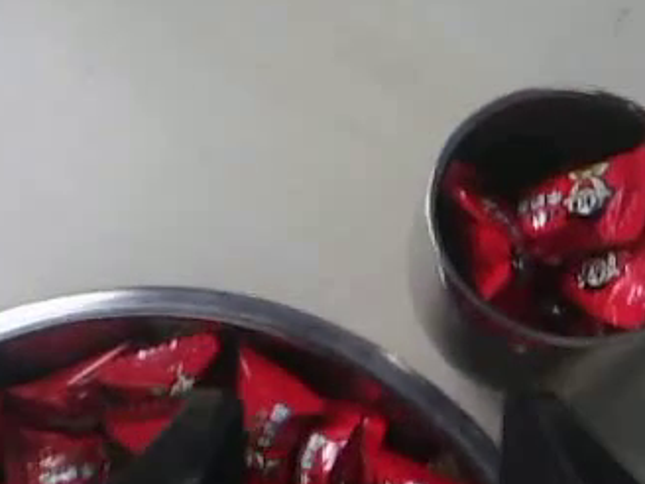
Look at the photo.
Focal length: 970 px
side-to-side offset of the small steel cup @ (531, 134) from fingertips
4.1 centimetres right
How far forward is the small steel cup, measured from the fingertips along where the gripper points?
13.5 centimetres
